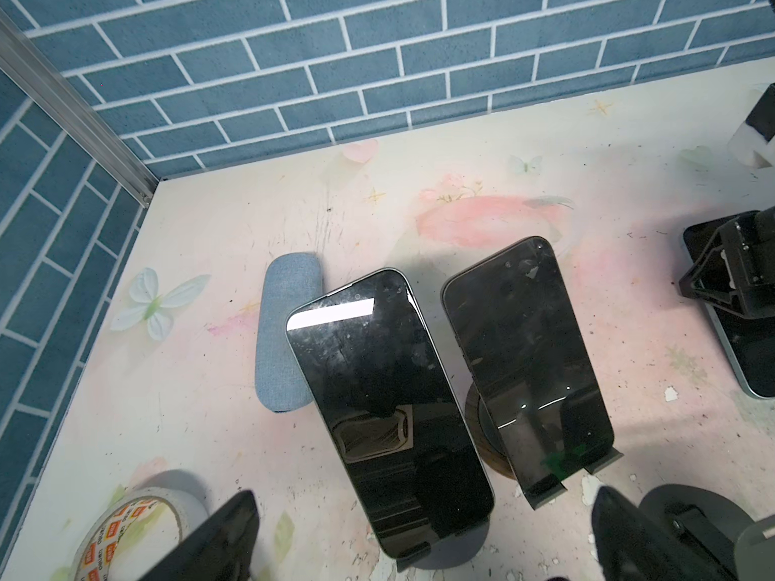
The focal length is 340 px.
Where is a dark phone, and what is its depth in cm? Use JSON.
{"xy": [359, 340], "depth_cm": 18.2}
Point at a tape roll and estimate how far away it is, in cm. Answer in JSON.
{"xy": [155, 516], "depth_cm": 28.7}
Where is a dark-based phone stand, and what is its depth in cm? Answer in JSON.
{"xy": [688, 535], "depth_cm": 22.2}
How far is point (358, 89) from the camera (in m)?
0.481
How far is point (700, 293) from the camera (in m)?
0.280
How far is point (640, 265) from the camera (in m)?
0.338
